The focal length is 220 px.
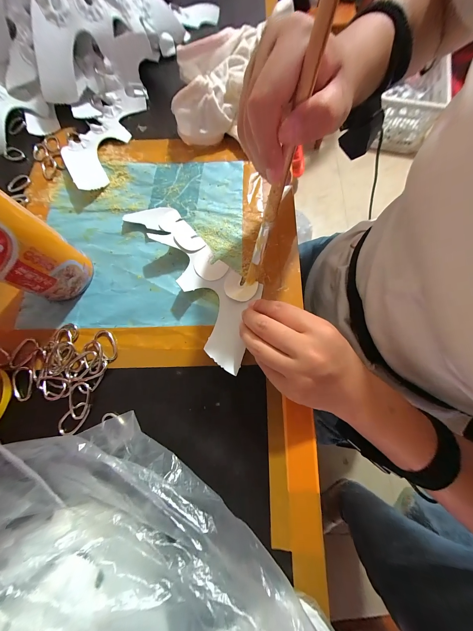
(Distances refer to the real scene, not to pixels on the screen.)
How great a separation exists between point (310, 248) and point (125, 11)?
0.416 meters

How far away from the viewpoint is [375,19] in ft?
0.590

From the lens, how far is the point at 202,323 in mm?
232

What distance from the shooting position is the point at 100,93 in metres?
0.296

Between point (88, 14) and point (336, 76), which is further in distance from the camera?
point (88, 14)

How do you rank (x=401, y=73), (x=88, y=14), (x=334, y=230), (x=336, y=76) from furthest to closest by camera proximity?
(x=334, y=230) → (x=88, y=14) → (x=401, y=73) → (x=336, y=76)

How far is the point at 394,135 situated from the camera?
112.2 cm

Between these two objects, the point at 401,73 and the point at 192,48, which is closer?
the point at 401,73

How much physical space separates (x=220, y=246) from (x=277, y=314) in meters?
0.115

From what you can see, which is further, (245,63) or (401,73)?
(245,63)

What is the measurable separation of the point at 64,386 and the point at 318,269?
37.3cm

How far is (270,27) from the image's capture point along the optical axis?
4.84 inches

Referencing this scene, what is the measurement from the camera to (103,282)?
0.803 feet

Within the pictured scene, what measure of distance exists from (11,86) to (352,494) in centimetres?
110.6

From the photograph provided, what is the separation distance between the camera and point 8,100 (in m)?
0.290

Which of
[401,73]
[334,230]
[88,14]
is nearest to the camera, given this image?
[401,73]

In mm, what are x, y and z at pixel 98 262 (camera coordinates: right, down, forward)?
(-160, -62, 250)

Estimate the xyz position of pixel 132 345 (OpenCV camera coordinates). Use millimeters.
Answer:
(-110, 31, 228)

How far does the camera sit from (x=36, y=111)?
296 millimetres

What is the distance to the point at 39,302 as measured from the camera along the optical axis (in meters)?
0.240

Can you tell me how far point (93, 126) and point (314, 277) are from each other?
38.5 centimetres

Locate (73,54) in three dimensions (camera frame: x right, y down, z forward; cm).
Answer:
(-21.2, -34.0, 28.1)

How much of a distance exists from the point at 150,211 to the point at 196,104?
13.4 cm
